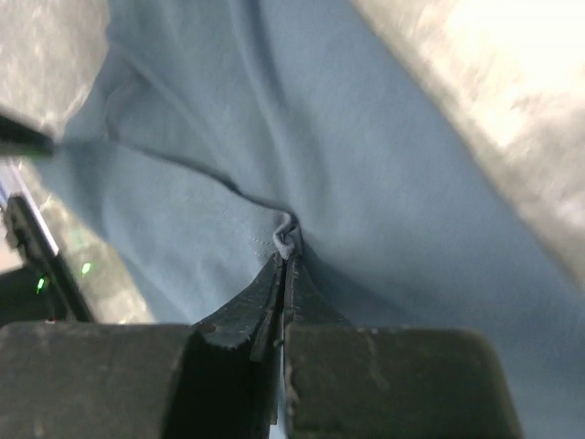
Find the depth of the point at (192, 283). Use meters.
approx. 0.192 meters
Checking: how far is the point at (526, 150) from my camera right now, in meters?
approx. 0.100 meters
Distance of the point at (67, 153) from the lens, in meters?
approx. 0.225 meters
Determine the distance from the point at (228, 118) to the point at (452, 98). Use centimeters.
approx. 9.0 centimeters
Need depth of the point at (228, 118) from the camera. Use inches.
approx. 6.0 inches
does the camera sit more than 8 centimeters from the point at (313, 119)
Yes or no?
yes
